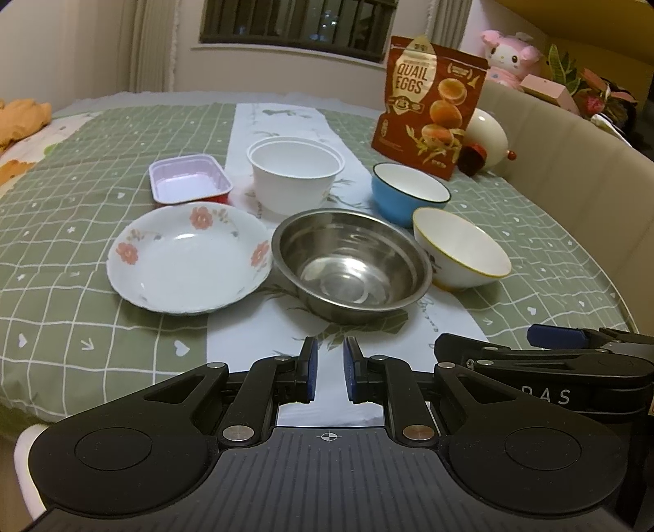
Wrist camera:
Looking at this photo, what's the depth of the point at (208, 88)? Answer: 6.0 feet
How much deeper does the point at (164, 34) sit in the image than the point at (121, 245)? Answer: 3.8 feet
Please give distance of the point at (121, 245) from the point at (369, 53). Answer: 7.6 feet
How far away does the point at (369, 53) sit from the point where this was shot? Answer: 6.1 feet
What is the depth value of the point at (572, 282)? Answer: 1.5 feet
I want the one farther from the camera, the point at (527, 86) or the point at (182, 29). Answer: the point at (182, 29)
